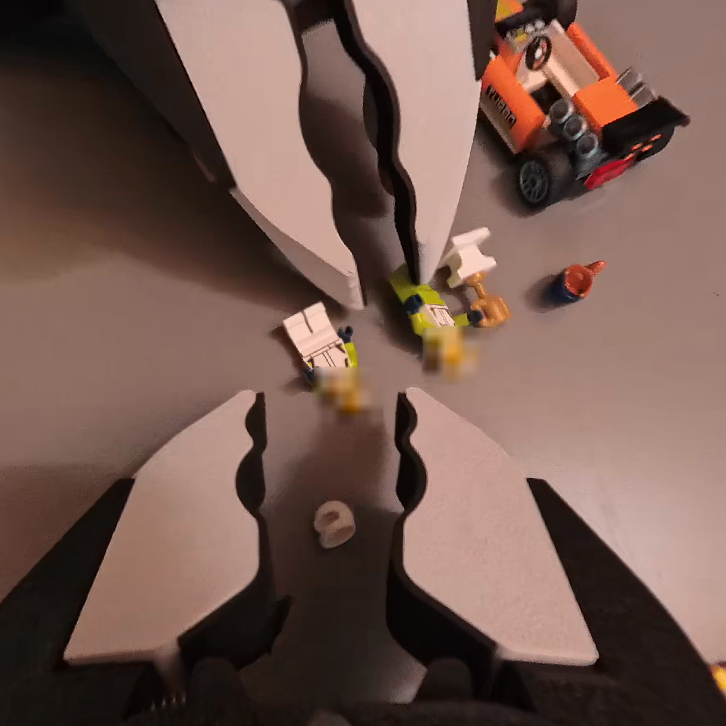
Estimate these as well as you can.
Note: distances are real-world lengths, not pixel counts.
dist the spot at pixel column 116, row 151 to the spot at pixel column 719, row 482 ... 25.9 centimeters.
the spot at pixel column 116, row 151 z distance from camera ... 19.2 centimeters.
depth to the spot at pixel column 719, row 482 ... 16.3 centimeters.
